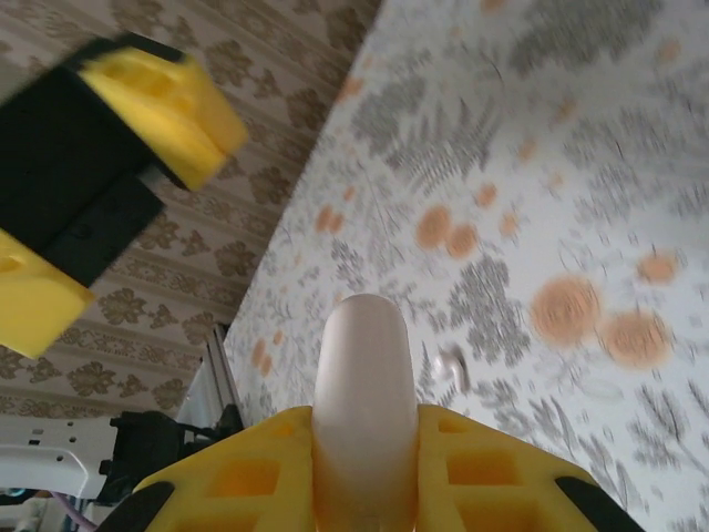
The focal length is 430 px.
- measured depth of the spot at 105,93 (cm): 14.3
- measured depth of the spot at 418,462 (cm): 7.2
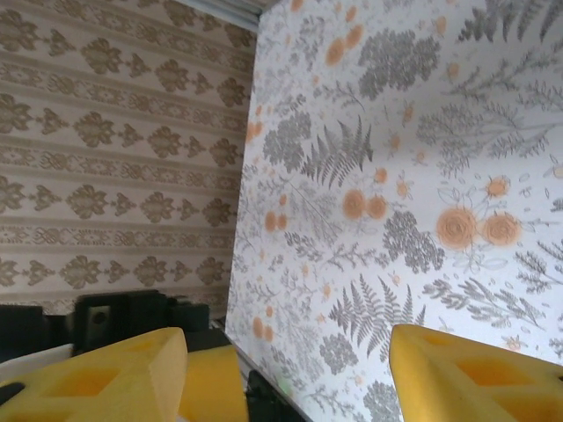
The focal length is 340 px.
- measured depth of the spot at 255,21 (cm): 79.7
- measured depth of the spot at 288,367 (cm): 56.1
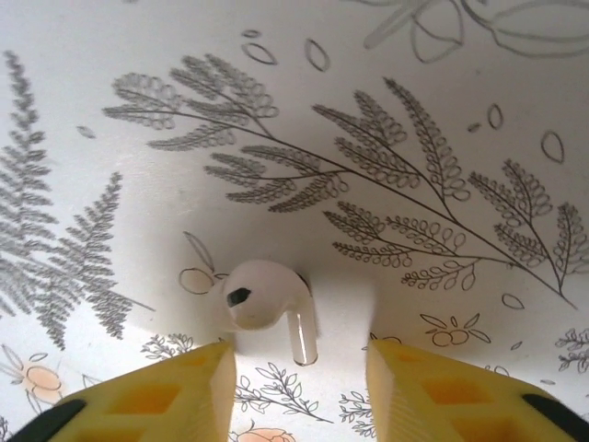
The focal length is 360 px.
- measured depth of the spot at 189,261 (cm): 8.6
- measured depth of the spot at 111,294 (cm): 9.2
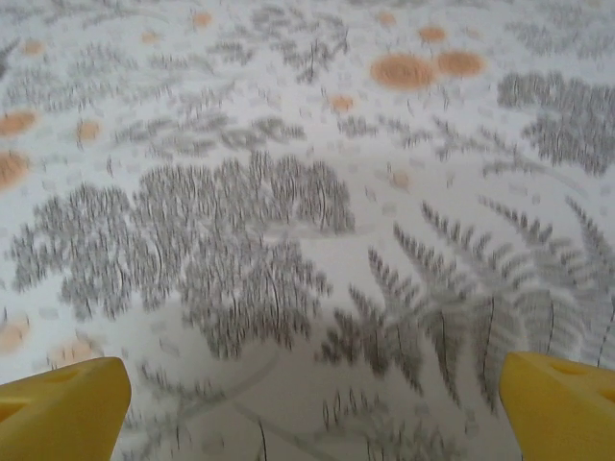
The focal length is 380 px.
- measured depth of the spot at 565,71 (cm): 24.5
- measured depth of the spot at 86,207 (cm): 18.0
